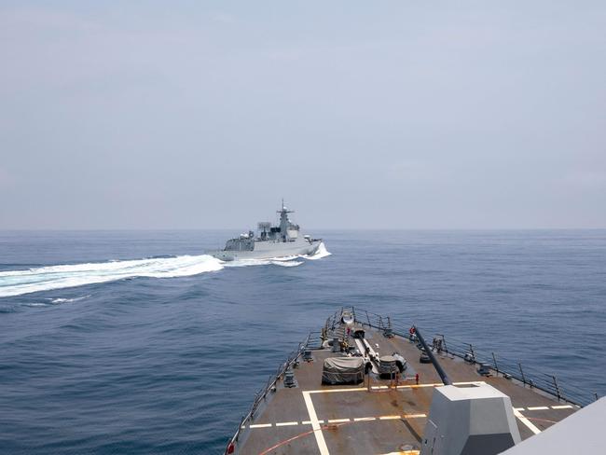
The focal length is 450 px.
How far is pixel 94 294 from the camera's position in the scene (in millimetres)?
69750

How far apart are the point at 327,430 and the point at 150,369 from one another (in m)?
22.7

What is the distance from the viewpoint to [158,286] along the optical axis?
79.7 m

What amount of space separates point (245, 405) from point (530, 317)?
40.6 meters

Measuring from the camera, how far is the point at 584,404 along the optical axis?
29.0 meters

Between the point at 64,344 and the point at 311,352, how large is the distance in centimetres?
2744

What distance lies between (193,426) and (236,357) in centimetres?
1393

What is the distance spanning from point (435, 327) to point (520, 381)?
1086 inches

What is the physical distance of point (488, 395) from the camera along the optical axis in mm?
12758

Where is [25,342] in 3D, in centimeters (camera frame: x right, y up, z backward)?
(-2696, -1119, -4403)

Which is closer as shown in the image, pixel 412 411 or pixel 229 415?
pixel 412 411

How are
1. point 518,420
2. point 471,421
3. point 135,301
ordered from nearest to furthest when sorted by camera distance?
point 471,421
point 518,420
point 135,301

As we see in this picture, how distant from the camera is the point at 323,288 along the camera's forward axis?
262 ft

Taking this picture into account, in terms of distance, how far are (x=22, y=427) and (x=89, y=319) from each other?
29656 mm

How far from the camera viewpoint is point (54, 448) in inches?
929

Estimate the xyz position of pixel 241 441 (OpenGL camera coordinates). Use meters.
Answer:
(-2.34, -8.22, -17.39)

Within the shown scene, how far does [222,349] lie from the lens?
4272cm

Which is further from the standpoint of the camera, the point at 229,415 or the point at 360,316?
the point at 360,316

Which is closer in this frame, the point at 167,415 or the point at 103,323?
the point at 167,415

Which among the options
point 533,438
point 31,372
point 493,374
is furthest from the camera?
point 31,372

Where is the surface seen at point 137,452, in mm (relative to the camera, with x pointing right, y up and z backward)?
(-8461, -11511, -23156)

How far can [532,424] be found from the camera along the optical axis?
1827 cm

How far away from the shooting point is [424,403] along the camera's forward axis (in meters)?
20.6
